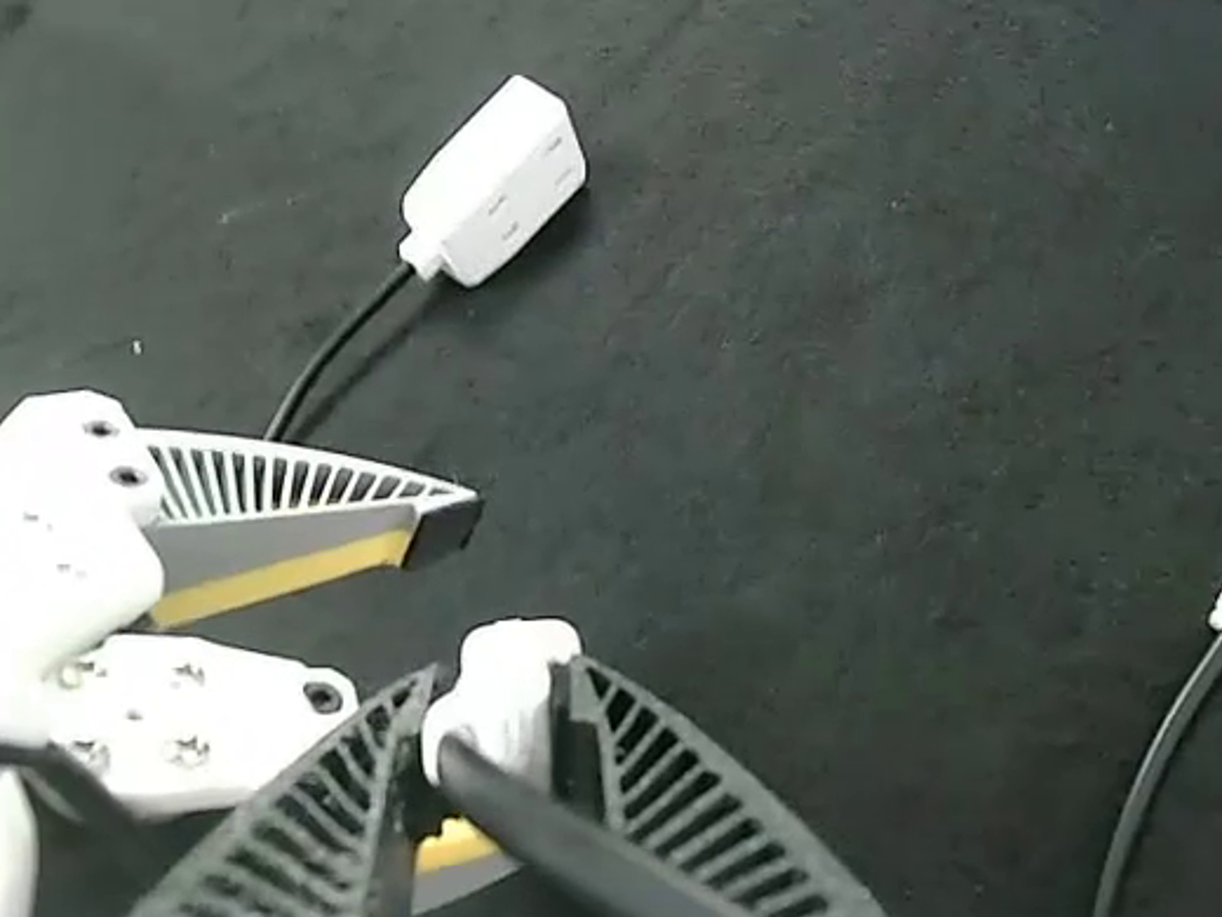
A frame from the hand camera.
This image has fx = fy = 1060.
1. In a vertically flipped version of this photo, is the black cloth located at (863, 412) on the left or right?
right
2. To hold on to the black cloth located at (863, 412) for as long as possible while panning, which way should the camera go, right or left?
right
